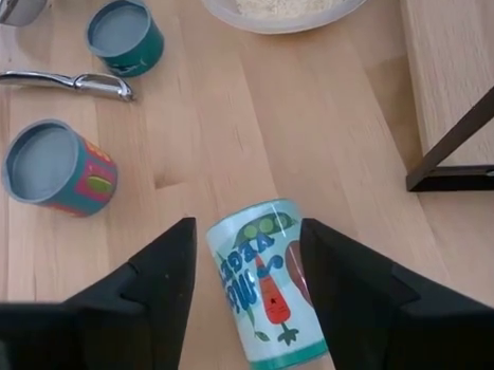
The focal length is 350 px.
Question: Suppose a pointer is wrongly resting on the carrot-and-pea can at (254, 238) instead of the green-labelled can at (125, 37). To fix it, should it slide right or left in the picture?
Answer: left

Question: Counting objects from the left edge of the photo, would the green-labelled can at (125, 37) be counted before the carrot-and-pea can at (254, 238)?
Answer: yes

Question: If the carrot-and-pea can at (254, 238) were put where the green-labelled can at (125, 37) is and the green-labelled can at (125, 37) where the carrot-and-pea can at (254, 238) is, would the green-labelled can at (125, 37) be moving toward the camera?
Answer: yes

